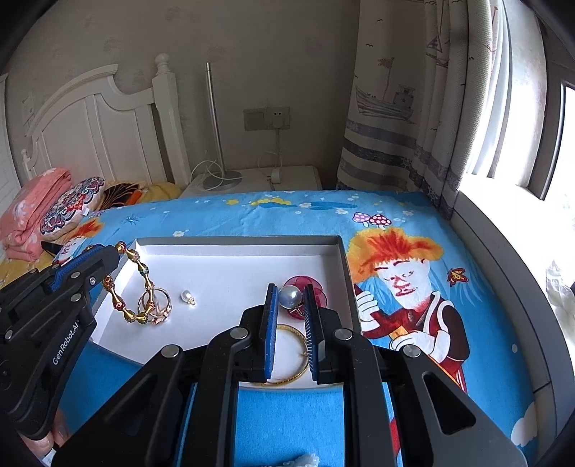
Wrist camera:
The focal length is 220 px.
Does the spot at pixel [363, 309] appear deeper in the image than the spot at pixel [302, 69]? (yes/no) No.
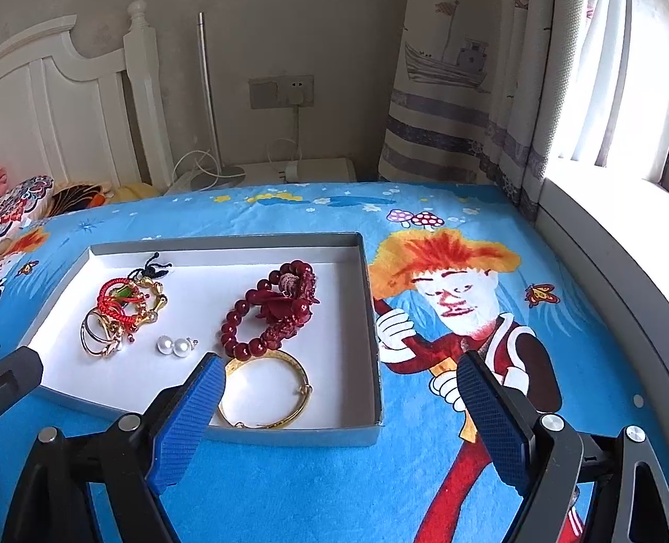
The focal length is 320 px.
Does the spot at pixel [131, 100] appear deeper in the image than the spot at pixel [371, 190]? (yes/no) Yes.
